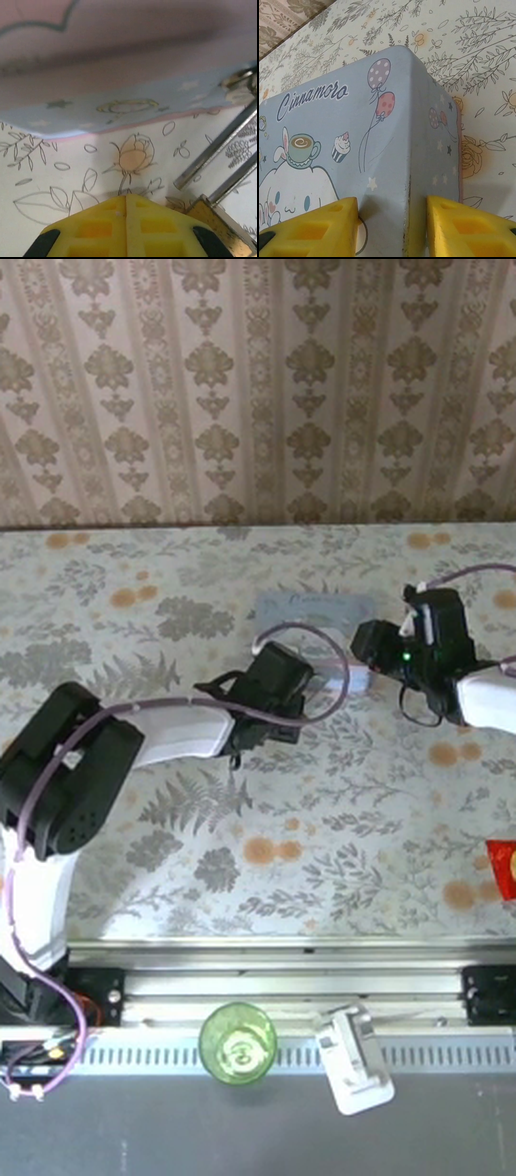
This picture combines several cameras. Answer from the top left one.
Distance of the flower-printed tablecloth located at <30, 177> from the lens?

9.6 centimeters.

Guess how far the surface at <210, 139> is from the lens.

10.4 centimeters.

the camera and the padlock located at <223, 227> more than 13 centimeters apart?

No.

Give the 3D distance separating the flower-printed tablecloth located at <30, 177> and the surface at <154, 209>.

6.0 centimeters.

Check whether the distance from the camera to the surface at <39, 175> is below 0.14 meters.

Yes.

